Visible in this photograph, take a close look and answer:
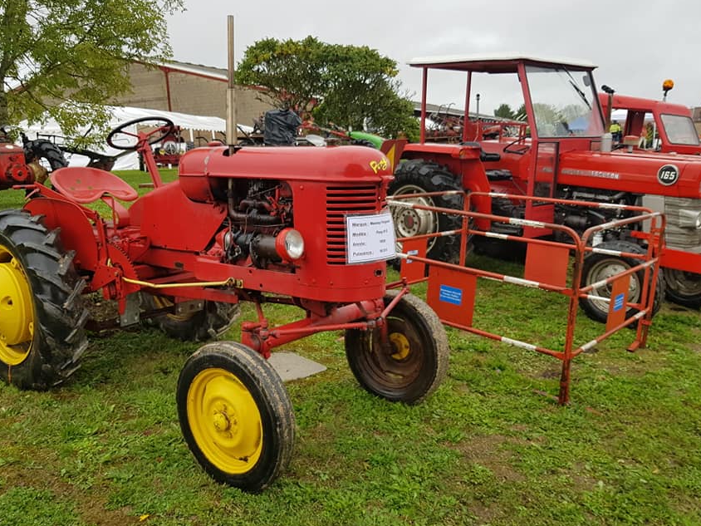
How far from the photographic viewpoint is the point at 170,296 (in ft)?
12.4

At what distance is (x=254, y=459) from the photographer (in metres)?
2.62

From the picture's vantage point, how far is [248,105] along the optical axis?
32872 mm

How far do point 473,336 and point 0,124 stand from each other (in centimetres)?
1150

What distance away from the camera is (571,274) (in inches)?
267

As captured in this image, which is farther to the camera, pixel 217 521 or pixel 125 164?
pixel 125 164

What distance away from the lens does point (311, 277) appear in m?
2.79

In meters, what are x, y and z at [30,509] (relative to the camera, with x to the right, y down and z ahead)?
(-1.36, 1.05, 2.51)

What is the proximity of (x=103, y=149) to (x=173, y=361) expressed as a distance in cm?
1022

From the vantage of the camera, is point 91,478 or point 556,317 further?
point 556,317

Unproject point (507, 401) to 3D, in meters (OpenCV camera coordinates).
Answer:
(0.96, 0.85, 3.69)

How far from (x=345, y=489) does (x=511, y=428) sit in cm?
113

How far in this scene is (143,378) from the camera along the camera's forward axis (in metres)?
3.77

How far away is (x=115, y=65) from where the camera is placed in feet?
40.2

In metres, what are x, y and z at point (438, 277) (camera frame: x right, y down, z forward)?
(0.64, 0.11, 4.33)

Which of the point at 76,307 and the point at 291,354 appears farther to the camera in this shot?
the point at 291,354

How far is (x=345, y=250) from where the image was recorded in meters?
2.72

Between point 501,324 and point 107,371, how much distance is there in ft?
10.4

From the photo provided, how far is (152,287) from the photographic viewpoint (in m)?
3.35

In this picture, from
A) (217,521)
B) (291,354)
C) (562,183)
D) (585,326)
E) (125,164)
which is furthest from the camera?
(125,164)

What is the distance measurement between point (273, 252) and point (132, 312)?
1437 millimetres

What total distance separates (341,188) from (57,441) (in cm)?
197

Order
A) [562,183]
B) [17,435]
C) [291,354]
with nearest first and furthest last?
[17,435] → [291,354] → [562,183]
